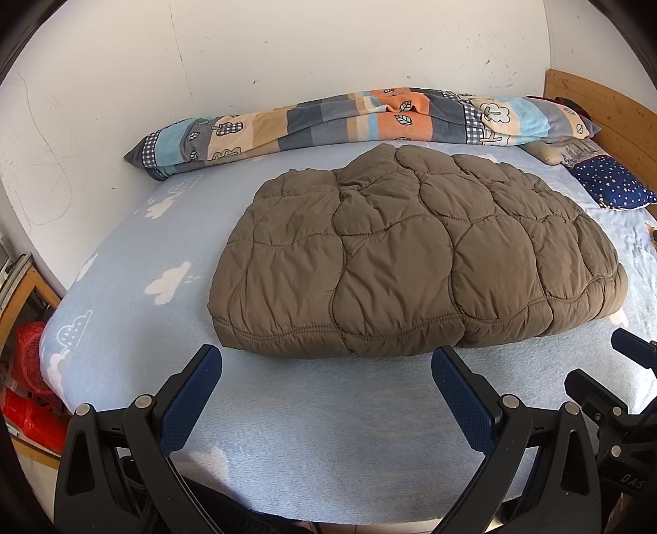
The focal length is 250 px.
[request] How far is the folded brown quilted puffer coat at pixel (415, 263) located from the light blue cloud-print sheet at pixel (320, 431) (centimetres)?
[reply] 16.4cm.
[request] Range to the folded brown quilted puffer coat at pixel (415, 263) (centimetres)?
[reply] 19.1cm.
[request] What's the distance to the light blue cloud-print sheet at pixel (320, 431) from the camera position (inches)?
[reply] 7.5in.
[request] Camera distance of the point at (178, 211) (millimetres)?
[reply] 550mm.
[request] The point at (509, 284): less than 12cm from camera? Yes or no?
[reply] No.
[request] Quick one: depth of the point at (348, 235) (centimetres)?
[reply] 23.0cm.
